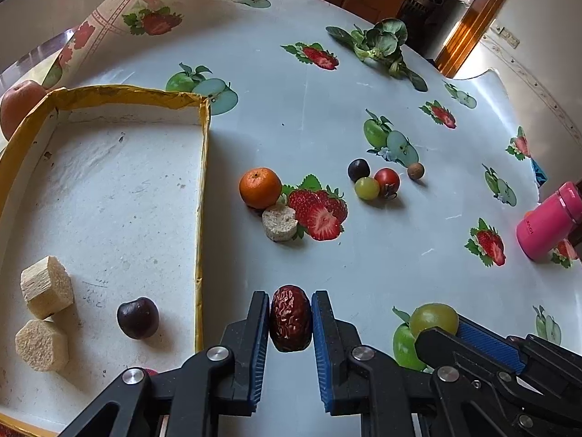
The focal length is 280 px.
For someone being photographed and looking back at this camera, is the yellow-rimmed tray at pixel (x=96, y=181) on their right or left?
right
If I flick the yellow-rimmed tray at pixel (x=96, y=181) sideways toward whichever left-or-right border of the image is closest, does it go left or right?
left
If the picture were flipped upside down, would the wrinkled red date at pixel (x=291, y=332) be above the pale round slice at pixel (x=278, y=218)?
yes
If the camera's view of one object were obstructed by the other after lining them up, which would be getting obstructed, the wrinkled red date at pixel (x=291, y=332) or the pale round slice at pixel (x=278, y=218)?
the pale round slice
